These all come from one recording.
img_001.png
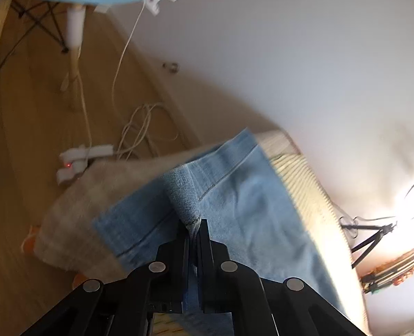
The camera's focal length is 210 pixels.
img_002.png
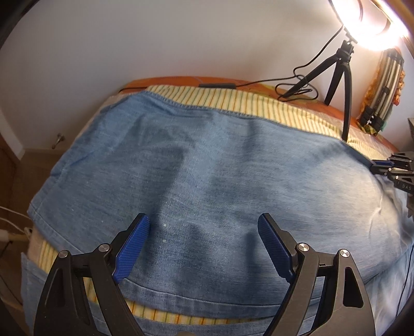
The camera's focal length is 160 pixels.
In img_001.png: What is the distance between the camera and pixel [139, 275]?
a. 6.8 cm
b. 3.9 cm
a.
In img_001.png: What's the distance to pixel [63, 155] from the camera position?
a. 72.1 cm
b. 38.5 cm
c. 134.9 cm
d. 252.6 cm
b.
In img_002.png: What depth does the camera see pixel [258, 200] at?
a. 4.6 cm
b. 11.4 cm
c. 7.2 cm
b.
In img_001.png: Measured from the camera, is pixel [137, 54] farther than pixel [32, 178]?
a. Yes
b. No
a.
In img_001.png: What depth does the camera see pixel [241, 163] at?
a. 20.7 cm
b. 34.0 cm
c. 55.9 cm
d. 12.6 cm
a.
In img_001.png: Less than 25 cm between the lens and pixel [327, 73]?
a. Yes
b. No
b.
